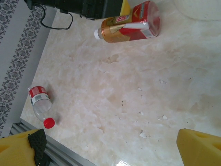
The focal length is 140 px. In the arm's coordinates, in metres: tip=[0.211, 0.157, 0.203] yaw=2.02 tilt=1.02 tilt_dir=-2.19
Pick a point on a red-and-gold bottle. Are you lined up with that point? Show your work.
Red-and-gold bottle: at (127, 22)
Where the gripper would land if it went straight down: (179, 138)
Error right in the picture ≈ -0.046 m
Error up in the picture ≈ 0.240 m
Picture right, in the arm's axes = (cos(yaw), sin(yaw)) = (cos(2.02), sin(2.02)) = (-0.434, 0.901)
Picture up, in the arm's axes = (-sin(yaw), cos(yaw)) = (-0.901, -0.434)
Move = error right × picture right + error up × picture up = -0.046 × (-0.434, 0.901) + 0.240 × (-0.901, -0.434) = (-0.196, -0.146) m
Target = tip + move = (0.211, 0.157) + (-0.196, -0.146) = (0.015, 0.011) m
Length of the move = √((-0.196)² + (-0.146)²) = 0.244 m
Lined up (within 0.02 m)? 0.244 ≥ 0.02, so no
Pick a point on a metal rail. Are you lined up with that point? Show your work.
Metal rail: at (66, 152)
Where the gripper would land if it went straight down: (179, 138)
Error right in the picture ≈ -0.317 m
Error up in the picture ≈ -0.033 m
Picture right, in the arm's axes = (cos(yaw), sin(yaw)) = (cos(2.02), sin(2.02)) = (-0.434, 0.901)
Picture up, in the arm's axes = (-sin(yaw), cos(yaw)) = (-0.901, -0.434)
Move = error right × picture right + error up × picture up = -0.317 × (-0.434, 0.901) + (-0.033) × (-0.901, -0.434) = (0.167, -0.271) m
Target = tip + move = (0.211, 0.157) + (0.167, -0.271) = (0.378, -0.114) m
Length of the move = √(0.167² + (-0.271)²) = 0.318 m
Lined up (within 0.02 m)? 0.318 ≥ 0.02, so no
